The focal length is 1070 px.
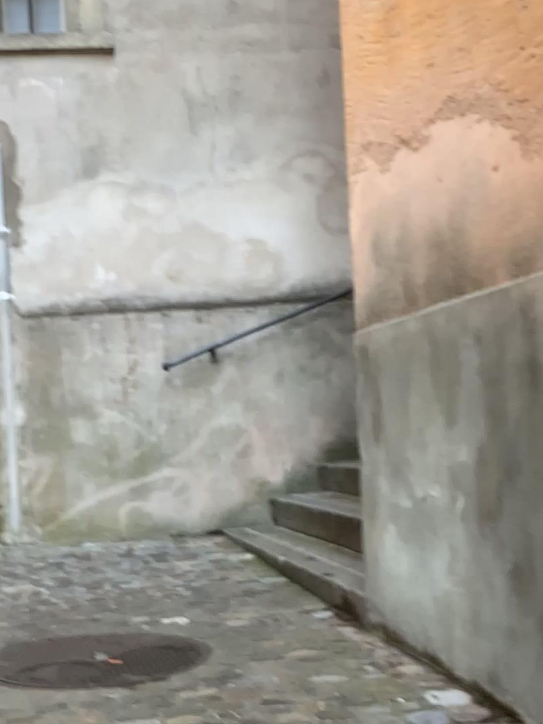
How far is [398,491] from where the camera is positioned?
3177mm

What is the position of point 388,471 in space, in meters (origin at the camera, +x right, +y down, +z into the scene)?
(0.35, 0.33, 3.25)

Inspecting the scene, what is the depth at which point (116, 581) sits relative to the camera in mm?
4369

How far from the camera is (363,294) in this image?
11.0 ft

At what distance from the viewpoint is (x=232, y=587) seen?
162 inches

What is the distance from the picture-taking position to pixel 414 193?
9.95 ft

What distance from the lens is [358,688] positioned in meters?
2.74

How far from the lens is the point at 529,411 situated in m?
2.38

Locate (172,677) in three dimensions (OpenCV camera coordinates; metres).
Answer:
(-0.27, 0.86, 2.88)

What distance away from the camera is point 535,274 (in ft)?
7.71

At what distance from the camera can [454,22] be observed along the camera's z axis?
107 inches

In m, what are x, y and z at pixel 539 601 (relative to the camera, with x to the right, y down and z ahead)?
(0.58, 0.52, 2.36)
